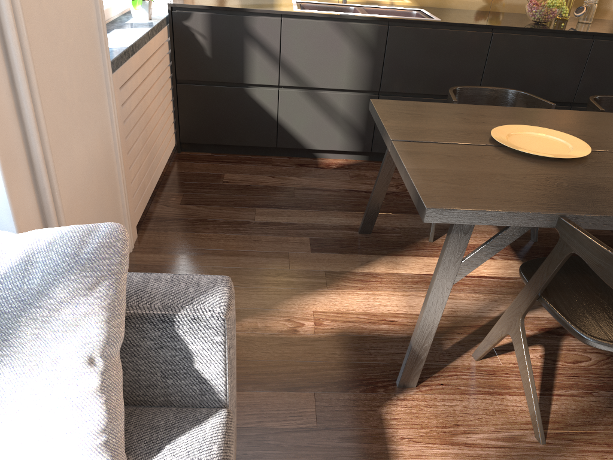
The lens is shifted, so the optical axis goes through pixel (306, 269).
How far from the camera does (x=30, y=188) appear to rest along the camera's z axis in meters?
1.42

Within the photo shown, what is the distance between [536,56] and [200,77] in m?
2.06

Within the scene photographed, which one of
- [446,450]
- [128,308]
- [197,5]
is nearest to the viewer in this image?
[128,308]

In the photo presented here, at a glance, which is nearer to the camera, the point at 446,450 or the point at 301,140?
the point at 446,450

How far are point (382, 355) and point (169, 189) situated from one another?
1.68 metres

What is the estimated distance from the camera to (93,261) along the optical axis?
0.91 meters

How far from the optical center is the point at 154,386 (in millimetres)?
1130

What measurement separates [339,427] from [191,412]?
0.65 meters

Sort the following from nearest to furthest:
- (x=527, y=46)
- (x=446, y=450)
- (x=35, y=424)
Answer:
(x=35, y=424) < (x=446, y=450) < (x=527, y=46)

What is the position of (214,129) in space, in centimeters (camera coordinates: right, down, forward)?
(-59, -90, 340)

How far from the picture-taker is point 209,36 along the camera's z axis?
310 cm

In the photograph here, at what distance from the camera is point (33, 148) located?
137cm

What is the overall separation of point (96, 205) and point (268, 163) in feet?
5.35

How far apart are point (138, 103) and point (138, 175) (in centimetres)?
35

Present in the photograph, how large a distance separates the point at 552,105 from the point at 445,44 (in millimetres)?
916

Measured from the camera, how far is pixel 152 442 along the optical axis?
1.05 meters

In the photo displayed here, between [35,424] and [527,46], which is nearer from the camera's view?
[35,424]

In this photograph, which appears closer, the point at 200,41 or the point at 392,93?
the point at 200,41

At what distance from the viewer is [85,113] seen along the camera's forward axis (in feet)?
5.95

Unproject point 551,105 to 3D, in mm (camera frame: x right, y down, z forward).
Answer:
(1177, -792, 2548)

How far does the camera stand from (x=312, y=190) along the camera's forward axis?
3.13 metres

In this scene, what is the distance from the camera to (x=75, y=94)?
171cm

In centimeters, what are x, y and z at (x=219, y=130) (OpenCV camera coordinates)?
(-56, -89, 340)
